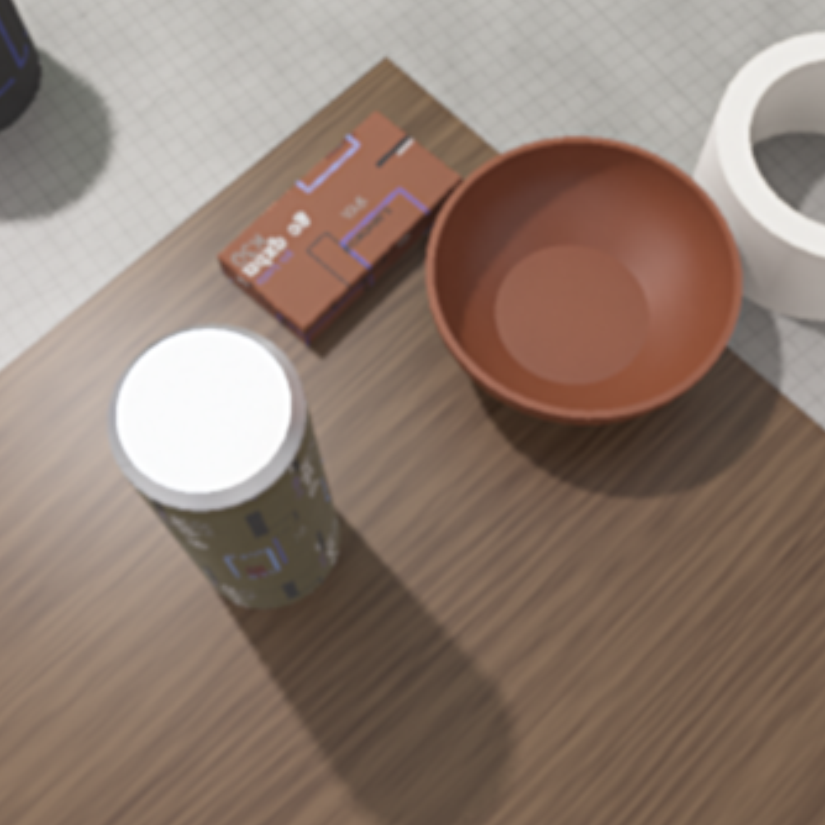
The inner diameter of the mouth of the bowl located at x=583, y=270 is 110 millimeters.
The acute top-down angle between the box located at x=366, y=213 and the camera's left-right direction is 47 degrees.
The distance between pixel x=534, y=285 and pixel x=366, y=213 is 72 millimeters.
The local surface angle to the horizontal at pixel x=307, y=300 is 1 degree.
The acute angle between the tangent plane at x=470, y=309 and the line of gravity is 50 degrees.
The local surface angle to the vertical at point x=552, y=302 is 90 degrees.
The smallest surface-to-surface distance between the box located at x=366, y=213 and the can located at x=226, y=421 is 53 millimeters.
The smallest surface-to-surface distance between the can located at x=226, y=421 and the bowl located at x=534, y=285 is 63 millimeters.
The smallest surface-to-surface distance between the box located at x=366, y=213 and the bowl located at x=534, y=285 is 16 millimeters.
